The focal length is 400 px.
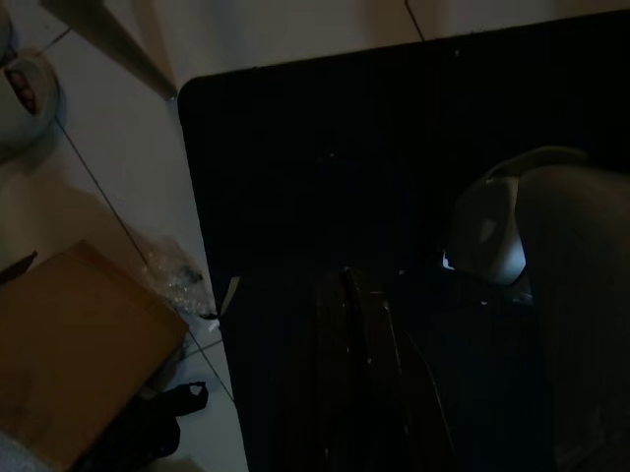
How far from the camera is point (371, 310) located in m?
0.080

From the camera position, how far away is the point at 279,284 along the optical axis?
69.5 cm

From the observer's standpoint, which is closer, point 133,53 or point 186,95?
point 133,53

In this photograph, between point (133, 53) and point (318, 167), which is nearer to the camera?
point (133, 53)

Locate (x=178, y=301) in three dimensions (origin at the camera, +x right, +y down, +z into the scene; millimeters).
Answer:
(-257, 119, 729)

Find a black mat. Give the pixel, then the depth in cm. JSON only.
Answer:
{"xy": [346, 147], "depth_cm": 62.4}

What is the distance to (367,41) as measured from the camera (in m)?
0.594

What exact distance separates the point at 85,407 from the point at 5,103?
49.4 cm

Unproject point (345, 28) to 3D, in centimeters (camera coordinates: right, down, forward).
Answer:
(4.4, -32.0, 59.4)

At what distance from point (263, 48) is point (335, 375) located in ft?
2.091

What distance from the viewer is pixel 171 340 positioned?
0.693 metres

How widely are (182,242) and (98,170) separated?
0.200 m

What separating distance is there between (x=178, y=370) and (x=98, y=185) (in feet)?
1.277

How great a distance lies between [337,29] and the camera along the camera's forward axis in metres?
0.596

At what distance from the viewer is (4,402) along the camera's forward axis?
473 millimetres

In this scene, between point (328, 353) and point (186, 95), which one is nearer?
point (328, 353)

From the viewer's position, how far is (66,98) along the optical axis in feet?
2.213

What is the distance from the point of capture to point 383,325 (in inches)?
3.04

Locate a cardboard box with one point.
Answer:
(68, 345)
